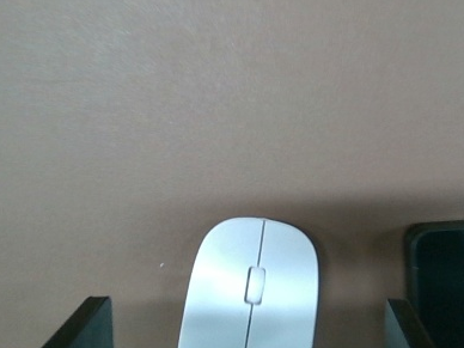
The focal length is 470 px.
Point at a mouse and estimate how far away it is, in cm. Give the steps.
Pixel: (246, 333)
Edge pixels: (183, 312), (313, 329)
Apparent span = sqrt((313 - 183)^2 + (329 - 312)^2) = 131 px
Actual span: about 5.6 cm
Distance from the camera = focal length * actual span / apparent span = 470 * 5.6 / 131 = 20.1 cm
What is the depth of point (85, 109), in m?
0.215
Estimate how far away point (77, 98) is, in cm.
21.4
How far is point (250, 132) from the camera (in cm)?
21.8
